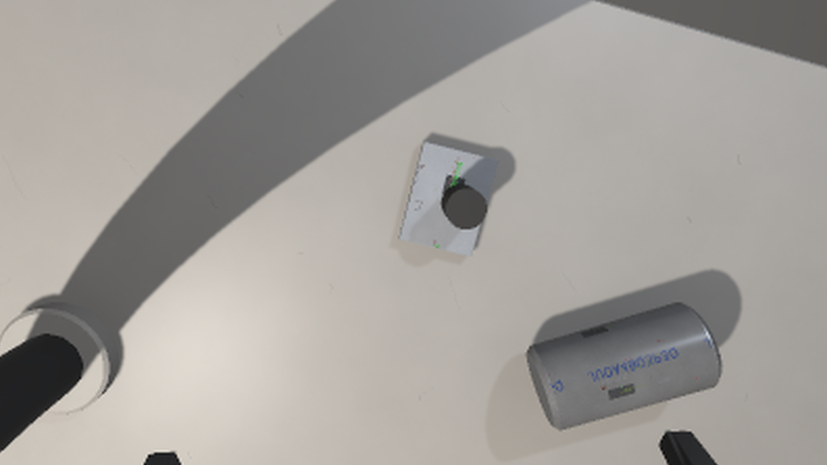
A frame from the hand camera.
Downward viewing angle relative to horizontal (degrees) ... 80
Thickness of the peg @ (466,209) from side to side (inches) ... 1.1
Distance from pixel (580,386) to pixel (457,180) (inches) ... 6.8
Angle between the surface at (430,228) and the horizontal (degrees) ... 0
